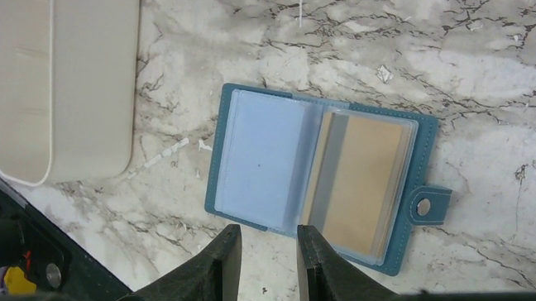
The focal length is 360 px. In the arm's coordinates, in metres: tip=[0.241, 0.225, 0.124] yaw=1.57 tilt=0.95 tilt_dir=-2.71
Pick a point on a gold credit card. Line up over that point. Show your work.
Gold credit card: at (357, 172)
Where the gripper would land: (350, 208)
Offset right in the picture ≈ 0.006 m
Offset up in the picture ≈ 0.024 m
Picture right, in the arm's axes = (cos(yaw), sin(yaw)) = (cos(1.57), sin(1.57)) = (0.001, 1.000)
Picture up, in the arm's axes = (-sin(yaw), cos(yaw)) = (-1.000, 0.001)
Move = offset right * picture right + offset up * picture up = 0.006 * (0.001, 1.000) + 0.024 * (-1.000, 0.001) = (-0.024, 0.006) m
New position = tip + move = (0.241, 0.225) + (-0.024, 0.006) = (0.217, 0.231) m
Length of the move = sqrt((-0.024)^2 + 0.006^2) = 0.025 m
Already lined up (within 0.02 m)? 0.025 >= 0.02, so no
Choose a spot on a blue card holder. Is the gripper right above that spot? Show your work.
Blue card holder: at (267, 130)
Where the gripper would land: (350, 208)
Offset right in the picture ≈ -0.059 m
Offset up in the picture ≈ 0.054 m
Picture right, in the arm's axes = (cos(yaw), sin(yaw)) = (cos(1.57), sin(1.57)) = (0.001, 1.000)
Picture up, in the arm's axes = (-sin(yaw), cos(yaw)) = (-1.000, 0.001)
Move = offset right * picture right + offset up * picture up = -0.059 * (0.001, 1.000) + 0.054 * (-1.000, 0.001) = (-0.054, -0.059) m
New position = tip + move = (0.241, 0.225) + (-0.054, -0.059) = (0.187, 0.166) m
Length of the move = sqrt((-0.054)^2 + (-0.059)^2) = 0.080 m
Lined up (within 0.02 m)? 0.080 >= 0.02, so no
